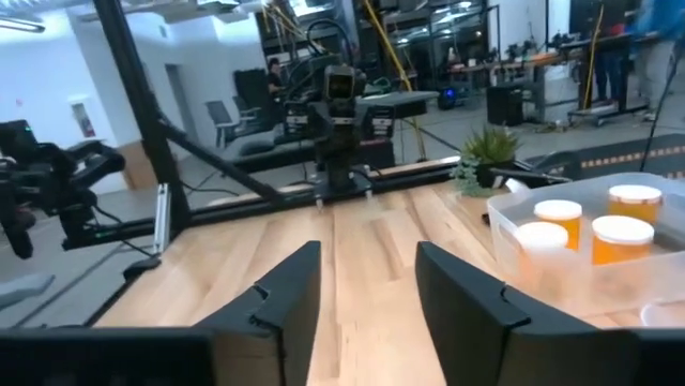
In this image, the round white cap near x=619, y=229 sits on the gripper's right.
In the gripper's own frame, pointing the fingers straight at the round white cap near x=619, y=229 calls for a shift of 10 in right and 3 in down.
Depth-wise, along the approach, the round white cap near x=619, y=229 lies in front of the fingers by 8 in.
